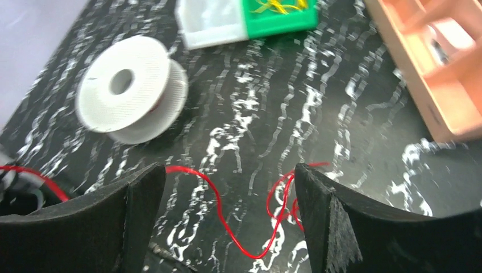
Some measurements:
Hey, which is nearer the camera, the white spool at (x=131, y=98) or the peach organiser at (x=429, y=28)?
The peach organiser, by the look of it.
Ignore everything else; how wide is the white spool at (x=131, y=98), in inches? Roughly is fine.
Somewhere near 7 in.
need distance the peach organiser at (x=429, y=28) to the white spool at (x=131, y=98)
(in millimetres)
That's roughly 459 mm.
